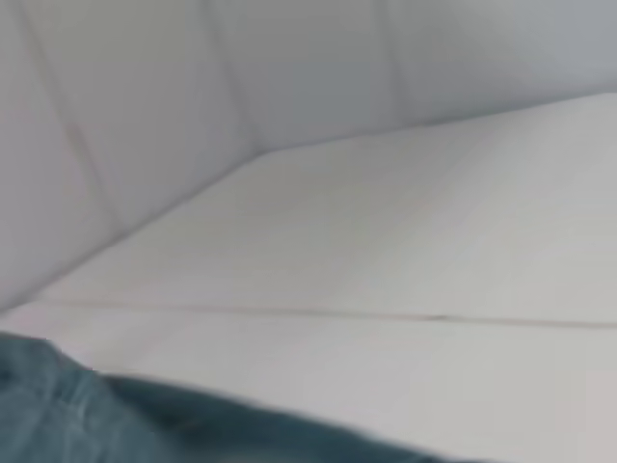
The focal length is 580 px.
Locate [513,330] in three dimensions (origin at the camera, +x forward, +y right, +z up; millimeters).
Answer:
(381, 129, -63)

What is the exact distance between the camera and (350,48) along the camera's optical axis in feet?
2.83

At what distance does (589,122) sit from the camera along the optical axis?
0.67 meters

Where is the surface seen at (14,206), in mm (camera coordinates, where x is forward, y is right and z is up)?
(717, -364, 31)

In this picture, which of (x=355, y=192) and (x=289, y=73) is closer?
(x=355, y=192)

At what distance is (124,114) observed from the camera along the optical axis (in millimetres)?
826

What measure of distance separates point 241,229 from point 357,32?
343 mm

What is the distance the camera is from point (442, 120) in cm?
86.2

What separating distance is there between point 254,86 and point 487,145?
0.42m

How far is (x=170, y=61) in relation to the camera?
0.88 metres

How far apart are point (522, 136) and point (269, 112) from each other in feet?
1.42

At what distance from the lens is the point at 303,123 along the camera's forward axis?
0.96 metres

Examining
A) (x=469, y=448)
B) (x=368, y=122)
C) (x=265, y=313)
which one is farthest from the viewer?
(x=368, y=122)

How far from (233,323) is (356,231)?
0.563ft

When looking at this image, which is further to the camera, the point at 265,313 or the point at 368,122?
the point at 368,122

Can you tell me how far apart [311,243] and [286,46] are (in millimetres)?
418

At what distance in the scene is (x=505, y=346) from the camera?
368 mm

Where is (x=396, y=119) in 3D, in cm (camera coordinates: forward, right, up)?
(88.3, 12.4, 17.2)

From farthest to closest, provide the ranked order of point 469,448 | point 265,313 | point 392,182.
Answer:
point 392,182, point 265,313, point 469,448

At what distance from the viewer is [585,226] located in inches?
18.56

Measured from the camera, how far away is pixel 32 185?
28.80 inches

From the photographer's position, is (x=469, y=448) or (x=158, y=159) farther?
(x=158, y=159)

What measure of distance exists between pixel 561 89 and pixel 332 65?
0.33 metres
